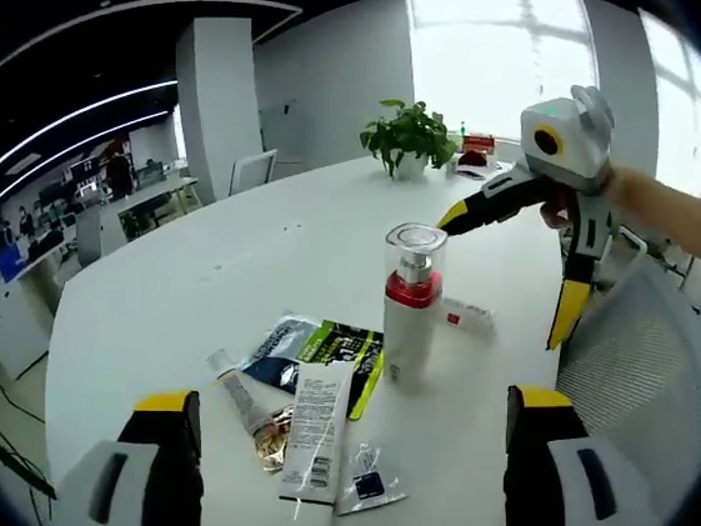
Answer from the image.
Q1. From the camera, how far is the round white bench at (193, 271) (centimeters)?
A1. 49.7

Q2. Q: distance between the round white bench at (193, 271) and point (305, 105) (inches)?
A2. 118.9

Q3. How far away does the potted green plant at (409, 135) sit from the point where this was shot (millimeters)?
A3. 883

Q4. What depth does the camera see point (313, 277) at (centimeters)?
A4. 44.5

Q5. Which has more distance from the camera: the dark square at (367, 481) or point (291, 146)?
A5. point (291, 146)

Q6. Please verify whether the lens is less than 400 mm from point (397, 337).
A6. Yes

